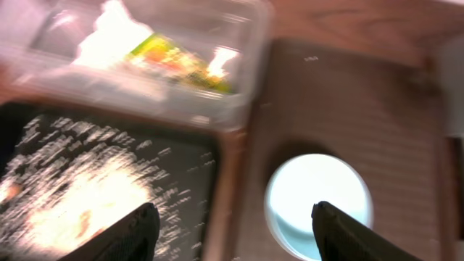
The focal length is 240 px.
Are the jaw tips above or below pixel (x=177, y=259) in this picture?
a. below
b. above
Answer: b.
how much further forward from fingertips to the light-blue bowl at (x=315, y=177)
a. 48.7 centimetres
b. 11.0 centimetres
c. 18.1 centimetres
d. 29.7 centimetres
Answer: c.
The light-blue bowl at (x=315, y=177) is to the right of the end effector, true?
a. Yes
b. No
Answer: a.
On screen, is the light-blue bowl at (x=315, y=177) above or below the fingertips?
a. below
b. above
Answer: b.
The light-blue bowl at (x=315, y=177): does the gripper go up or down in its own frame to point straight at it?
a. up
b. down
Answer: b.
